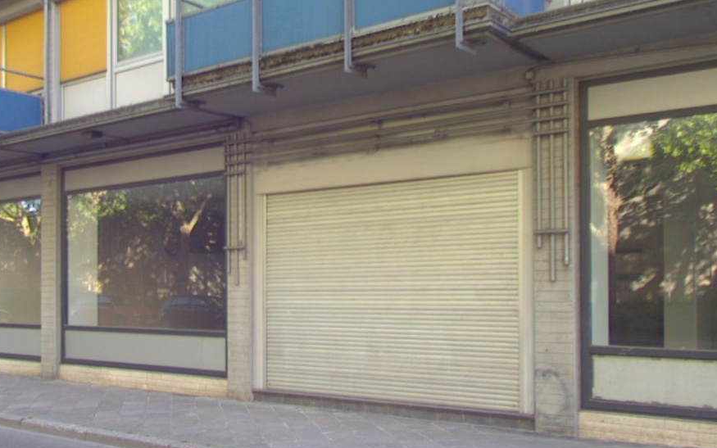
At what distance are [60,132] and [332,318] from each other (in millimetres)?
4669

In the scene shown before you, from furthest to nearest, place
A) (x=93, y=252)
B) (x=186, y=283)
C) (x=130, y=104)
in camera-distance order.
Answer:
(x=186, y=283)
(x=93, y=252)
(x=130, y=104)

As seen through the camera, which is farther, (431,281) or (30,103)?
(30,103)

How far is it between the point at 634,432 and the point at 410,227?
2988mm

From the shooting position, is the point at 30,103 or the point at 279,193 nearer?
the point at 279,193

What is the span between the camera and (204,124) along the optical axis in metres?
10.8

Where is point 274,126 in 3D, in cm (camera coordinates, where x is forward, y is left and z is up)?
(1024, 105, 118)

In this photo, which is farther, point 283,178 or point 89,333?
point 89,333

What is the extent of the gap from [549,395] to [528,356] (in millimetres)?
427

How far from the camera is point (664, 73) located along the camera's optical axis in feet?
26.7

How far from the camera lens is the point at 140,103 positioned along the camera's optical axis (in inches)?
462

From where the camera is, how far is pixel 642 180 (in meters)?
13.1

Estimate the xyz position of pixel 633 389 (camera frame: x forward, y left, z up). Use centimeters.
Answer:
(802, -248, -149)

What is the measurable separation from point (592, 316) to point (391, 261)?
2193 millimetres

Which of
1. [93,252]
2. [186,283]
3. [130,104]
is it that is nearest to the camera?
[130,104]

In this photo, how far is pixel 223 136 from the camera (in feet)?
35.0

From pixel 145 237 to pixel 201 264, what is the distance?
2.14m

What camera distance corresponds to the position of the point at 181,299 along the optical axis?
67.3ft

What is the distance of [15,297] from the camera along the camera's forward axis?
16174 millimetres

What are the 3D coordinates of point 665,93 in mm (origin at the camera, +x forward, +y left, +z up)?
(8063, -2697, 1122)

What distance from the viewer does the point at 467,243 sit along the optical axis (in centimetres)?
899

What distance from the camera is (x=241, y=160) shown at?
1045 centimetres

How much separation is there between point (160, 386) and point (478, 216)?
201 inches
